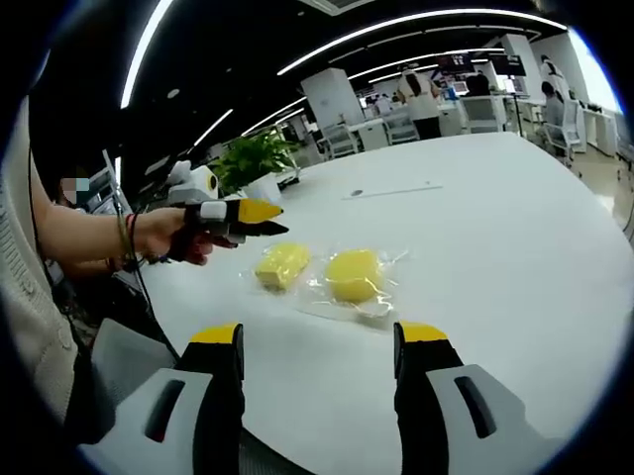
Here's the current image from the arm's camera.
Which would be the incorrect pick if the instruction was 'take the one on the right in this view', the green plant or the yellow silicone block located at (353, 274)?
the green plant
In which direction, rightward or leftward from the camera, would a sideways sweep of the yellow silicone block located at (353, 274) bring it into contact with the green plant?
leftward
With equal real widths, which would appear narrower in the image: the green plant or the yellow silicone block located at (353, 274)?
the green plant
